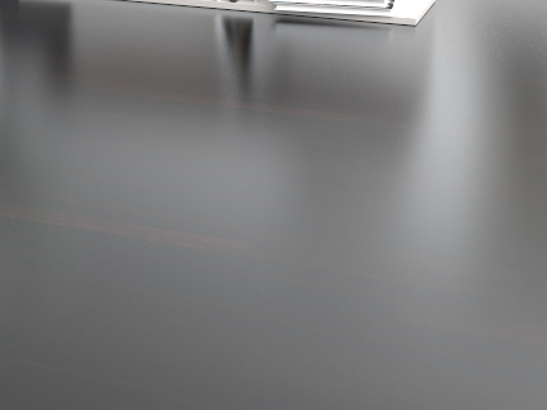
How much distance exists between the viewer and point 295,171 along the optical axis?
1571mm

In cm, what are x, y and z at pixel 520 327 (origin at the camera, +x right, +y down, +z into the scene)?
(25, 12, 116)

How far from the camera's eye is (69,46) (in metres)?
2.19

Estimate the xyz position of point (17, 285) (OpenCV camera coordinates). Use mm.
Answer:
(-273, 84, 1227)

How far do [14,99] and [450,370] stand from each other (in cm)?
103

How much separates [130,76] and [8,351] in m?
0.98

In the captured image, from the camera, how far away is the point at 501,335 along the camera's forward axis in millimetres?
1149

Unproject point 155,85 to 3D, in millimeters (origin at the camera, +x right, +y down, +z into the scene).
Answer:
(-205, -208, 1955)

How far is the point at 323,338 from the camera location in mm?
1134

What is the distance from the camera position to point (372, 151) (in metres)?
1.65

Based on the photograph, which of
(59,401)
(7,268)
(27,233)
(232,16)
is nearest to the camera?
(59,401)

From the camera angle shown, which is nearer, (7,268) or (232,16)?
(7,268)

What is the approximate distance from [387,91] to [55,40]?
71cm

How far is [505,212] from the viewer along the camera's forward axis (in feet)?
4.75

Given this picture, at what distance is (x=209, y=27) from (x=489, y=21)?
2.09 feet

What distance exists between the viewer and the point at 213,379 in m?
1.06

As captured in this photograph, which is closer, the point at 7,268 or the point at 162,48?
the point at 7,268

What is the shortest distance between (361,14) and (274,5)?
0.21 meters

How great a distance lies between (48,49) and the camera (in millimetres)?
2170

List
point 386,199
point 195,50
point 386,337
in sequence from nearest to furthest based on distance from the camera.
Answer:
point 386,337
point 386,199
point 195,50

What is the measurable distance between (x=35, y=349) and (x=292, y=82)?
39.1 inches

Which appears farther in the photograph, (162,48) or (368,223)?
(162,48)

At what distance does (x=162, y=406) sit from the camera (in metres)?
1.01
